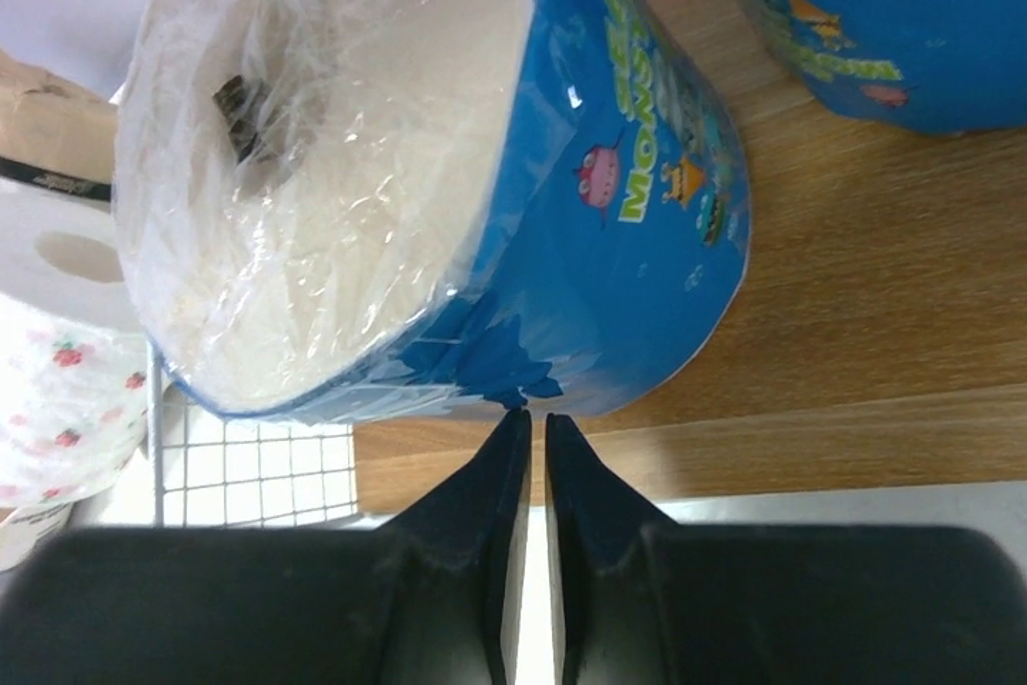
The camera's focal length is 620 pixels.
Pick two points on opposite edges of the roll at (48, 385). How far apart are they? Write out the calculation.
True span ≈ 15.0 cm
Opposite edges: (48, 197), (48, 501)
Span in pixels = 501 - 197 = 304 px
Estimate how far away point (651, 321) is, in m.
0.131
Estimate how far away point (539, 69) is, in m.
0.080
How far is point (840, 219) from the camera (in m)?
0.148
